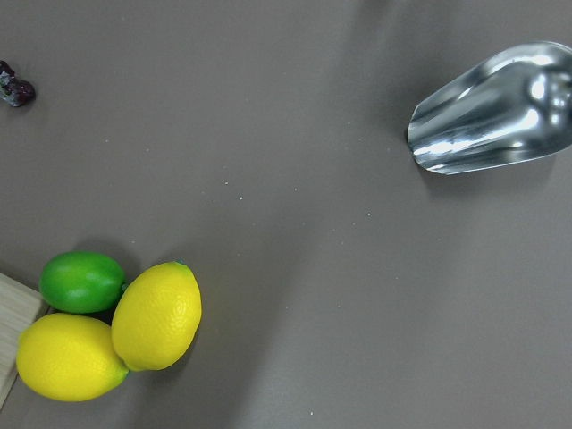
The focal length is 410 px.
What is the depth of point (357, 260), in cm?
37.2
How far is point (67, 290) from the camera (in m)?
0.333
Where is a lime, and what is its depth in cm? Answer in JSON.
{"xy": [80, 281], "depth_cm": 33.5}
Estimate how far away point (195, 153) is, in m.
0.391
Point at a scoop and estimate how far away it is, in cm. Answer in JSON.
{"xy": [503, 113], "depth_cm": 35.8}
